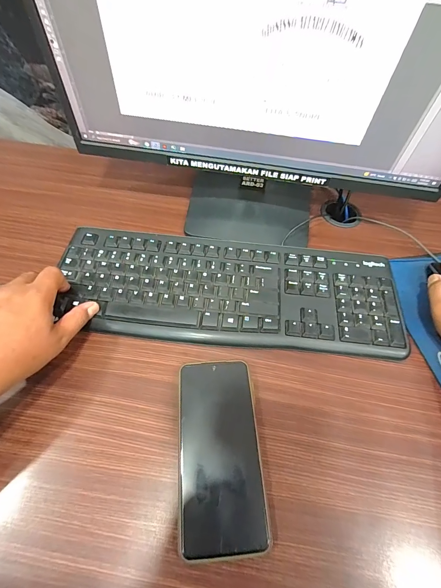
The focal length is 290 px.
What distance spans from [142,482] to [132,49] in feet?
1.431

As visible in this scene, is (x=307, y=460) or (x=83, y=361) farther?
(x=83, y=361)

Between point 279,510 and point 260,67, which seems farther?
point 260,67

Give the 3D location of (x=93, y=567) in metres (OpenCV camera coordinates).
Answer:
(-0.104, 0.224, 0.236)

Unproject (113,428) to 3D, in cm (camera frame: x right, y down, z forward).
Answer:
(-10.9, 13.6, 29.3)

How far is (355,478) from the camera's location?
277mm

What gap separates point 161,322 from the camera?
1.113 ft

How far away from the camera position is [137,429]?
0.293 m

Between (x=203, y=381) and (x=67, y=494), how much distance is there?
6.17 inches

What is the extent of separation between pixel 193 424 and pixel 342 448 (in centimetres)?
15.1

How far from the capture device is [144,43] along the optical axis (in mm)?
300

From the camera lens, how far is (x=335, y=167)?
1.248 ft

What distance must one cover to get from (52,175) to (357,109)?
1.541ft

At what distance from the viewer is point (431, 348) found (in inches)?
13.82

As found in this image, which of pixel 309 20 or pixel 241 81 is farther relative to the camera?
pixel 241 81

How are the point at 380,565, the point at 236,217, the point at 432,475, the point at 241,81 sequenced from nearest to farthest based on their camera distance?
the point at 380,565 < the point at 432,475 < the point at 241,81 < the point at 236,217

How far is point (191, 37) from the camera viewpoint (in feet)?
0.955

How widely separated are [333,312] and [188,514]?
25.7cm

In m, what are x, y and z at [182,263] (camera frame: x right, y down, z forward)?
(-0.050, -0.040, 0.382)

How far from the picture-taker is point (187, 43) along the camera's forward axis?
0.296 metres

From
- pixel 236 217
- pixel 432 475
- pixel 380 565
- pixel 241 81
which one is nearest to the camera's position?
pixel 380 565

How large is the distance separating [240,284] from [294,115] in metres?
0.206

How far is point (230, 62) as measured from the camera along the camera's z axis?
0.995ft
